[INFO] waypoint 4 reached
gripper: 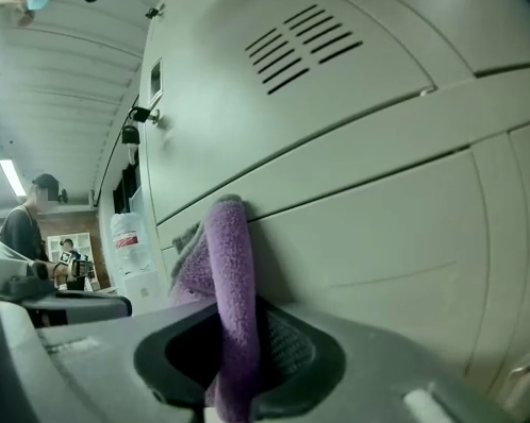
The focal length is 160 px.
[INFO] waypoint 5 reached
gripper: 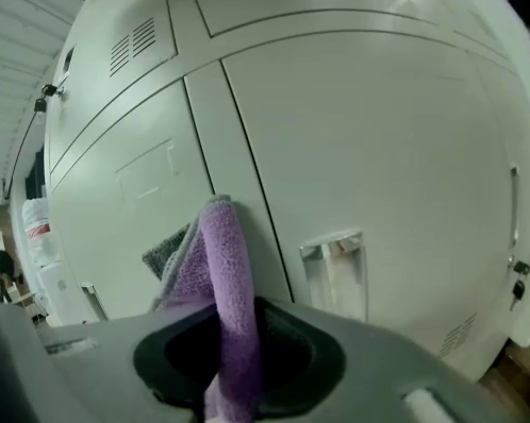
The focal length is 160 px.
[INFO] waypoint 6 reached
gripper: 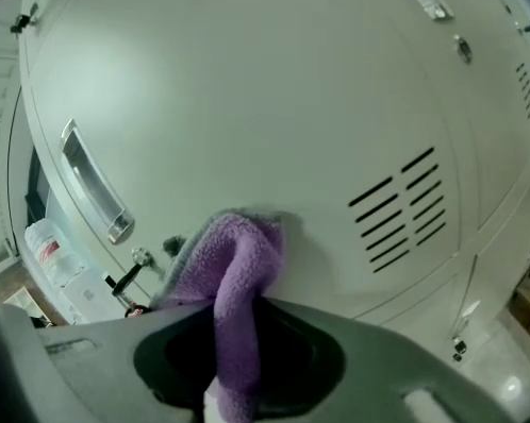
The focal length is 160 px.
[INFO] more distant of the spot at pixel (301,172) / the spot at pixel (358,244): the spot at pixel (358,244)
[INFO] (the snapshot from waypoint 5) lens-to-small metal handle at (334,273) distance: 107 millimetres
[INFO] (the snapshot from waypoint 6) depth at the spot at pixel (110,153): 170 millimetres
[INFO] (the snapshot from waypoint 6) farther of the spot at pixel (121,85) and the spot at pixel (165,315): the spot at pixel (121,85)
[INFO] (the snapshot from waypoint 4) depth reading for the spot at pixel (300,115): 85 millimetres
